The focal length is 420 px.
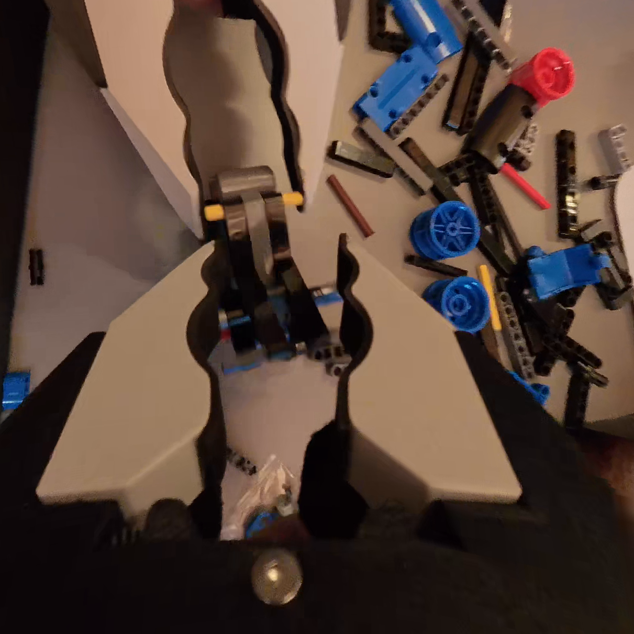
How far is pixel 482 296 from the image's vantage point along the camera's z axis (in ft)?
0.775

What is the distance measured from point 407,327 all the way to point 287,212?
14.0 centimetres

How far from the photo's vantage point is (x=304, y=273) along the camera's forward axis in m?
0.221

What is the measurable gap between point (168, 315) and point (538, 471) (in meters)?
0.076

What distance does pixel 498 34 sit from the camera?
9.76 inches

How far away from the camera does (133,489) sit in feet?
0.205

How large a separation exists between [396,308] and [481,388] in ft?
0.088

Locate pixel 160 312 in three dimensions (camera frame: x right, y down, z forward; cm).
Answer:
(-3.7, -0.2, 9.5)

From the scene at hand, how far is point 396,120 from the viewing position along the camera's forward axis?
23.2cm

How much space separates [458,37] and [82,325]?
271 mm

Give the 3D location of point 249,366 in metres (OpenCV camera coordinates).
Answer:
(-0.029, 0.019, 0.173)

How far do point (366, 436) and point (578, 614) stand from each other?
32 millimetres

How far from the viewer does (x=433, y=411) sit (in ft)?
0.257

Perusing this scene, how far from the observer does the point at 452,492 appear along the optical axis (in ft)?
0.219

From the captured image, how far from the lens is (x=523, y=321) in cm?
26.3

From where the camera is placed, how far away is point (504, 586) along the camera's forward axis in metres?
0.054

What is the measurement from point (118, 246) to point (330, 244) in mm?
108

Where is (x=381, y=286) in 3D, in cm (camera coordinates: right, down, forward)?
(1.6, -0.9, 10.9)
